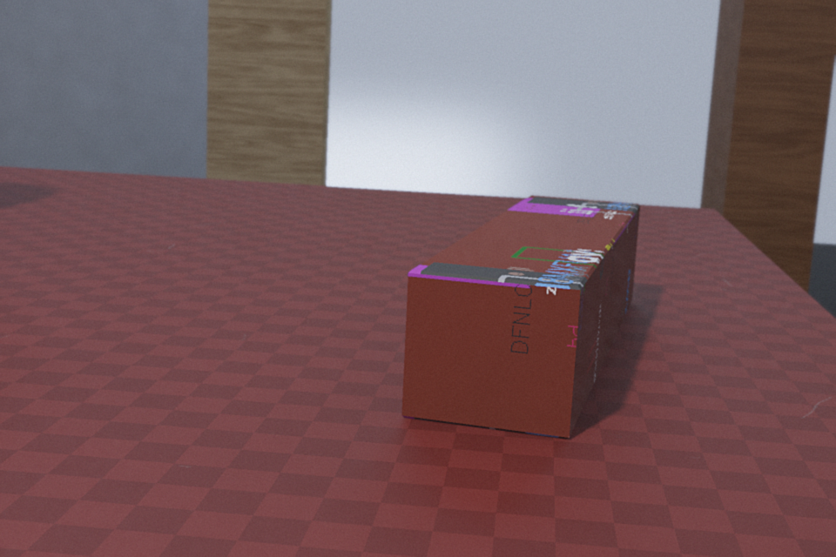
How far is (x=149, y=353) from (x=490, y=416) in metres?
0.12

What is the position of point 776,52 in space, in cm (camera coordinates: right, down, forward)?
(63.3, -39.9, 201.1)

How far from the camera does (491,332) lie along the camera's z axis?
11.78 inches

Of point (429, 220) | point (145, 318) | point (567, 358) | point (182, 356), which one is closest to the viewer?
point (567, 358)

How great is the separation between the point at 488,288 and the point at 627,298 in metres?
0.16

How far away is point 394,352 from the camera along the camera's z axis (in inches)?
14.88

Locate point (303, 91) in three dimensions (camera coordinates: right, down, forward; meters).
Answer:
(-0.309, -0.505, 3.079)

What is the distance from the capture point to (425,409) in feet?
1.01

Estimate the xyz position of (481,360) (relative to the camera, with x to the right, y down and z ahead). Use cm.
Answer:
(1.7, 2.2, 30.1)

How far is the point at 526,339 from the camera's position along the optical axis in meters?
0.30

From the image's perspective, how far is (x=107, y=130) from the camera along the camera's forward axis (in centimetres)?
412.4

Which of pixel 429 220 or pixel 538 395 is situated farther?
pixel 429 220

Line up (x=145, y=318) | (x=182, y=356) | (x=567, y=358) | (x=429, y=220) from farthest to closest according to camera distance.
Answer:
(x=429, y=220) → (x=145, y=318) → (x=182, y=356) → (x=567, y=358)

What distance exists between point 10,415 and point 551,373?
0.14 m

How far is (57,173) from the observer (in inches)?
31.99

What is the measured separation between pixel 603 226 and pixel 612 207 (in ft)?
0.18

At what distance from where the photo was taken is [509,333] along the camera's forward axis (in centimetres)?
29.8

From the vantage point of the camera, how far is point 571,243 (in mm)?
358

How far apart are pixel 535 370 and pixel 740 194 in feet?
6.10

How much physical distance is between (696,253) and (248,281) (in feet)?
0.82

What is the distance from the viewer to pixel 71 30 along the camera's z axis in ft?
12.77

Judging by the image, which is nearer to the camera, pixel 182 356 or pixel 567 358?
pixel 567 358

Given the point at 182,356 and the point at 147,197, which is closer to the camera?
the point at 182,356
